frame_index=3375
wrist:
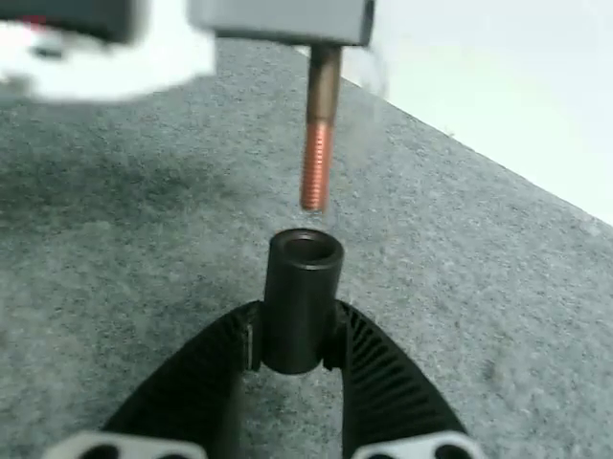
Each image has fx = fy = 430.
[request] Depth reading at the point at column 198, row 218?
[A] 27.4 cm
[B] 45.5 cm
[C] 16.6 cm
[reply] A
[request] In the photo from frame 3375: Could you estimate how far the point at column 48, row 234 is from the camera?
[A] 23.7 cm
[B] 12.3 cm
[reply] A
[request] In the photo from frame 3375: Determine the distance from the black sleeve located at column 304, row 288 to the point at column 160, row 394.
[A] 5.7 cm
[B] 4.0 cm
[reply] B
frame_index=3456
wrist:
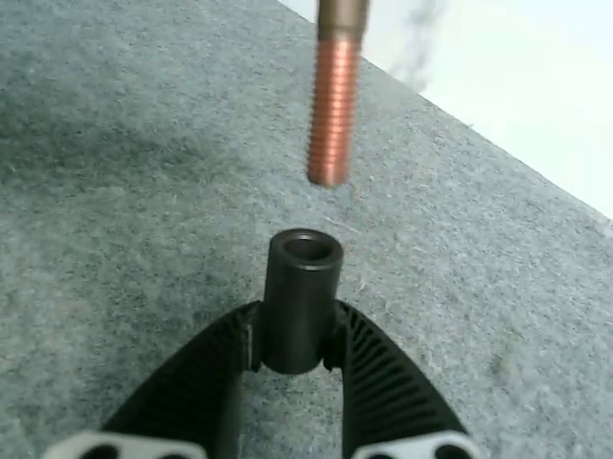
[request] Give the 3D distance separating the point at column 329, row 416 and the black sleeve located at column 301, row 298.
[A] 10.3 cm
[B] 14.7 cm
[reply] A
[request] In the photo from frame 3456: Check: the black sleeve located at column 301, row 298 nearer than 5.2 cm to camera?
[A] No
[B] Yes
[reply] A
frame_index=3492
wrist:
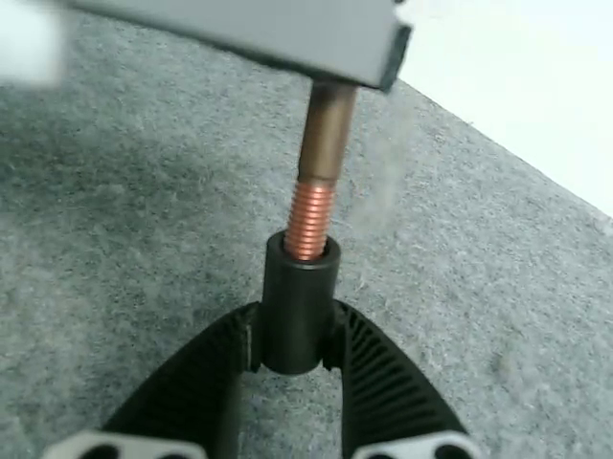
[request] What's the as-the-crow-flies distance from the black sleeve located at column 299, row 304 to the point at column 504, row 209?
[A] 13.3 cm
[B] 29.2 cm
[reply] B
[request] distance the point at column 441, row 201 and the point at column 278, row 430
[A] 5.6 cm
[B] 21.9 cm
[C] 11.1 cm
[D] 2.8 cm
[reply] B
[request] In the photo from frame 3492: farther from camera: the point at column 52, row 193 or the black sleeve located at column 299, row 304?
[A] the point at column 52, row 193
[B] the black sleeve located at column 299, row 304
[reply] A
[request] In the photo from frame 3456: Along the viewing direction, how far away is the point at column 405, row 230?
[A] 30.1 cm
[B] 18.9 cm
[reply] A
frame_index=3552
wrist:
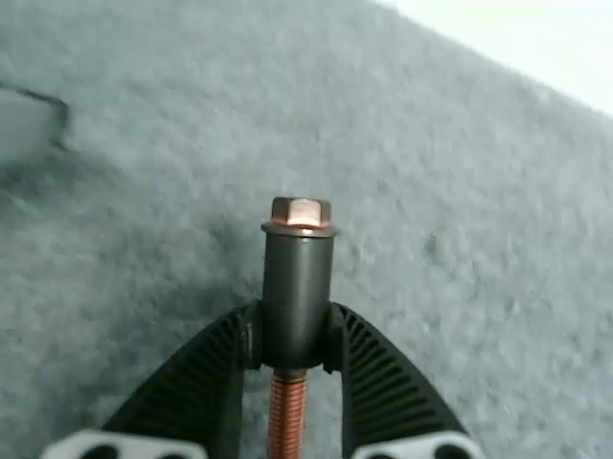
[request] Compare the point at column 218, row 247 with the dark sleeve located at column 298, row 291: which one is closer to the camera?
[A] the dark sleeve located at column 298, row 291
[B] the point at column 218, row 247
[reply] A
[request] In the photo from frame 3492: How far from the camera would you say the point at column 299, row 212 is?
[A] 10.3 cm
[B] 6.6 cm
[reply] A
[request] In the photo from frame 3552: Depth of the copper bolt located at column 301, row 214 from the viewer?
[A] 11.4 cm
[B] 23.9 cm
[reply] A
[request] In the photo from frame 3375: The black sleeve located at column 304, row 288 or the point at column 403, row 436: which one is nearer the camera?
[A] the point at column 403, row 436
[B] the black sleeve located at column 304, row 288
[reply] A
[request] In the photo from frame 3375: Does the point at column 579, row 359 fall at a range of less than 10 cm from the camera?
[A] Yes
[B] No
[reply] B
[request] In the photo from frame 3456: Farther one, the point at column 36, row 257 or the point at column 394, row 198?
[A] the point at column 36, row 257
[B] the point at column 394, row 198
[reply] B
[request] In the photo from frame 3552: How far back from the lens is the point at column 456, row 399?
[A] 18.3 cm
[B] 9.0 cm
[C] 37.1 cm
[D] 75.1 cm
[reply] A
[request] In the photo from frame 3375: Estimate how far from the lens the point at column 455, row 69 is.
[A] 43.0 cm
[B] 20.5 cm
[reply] A
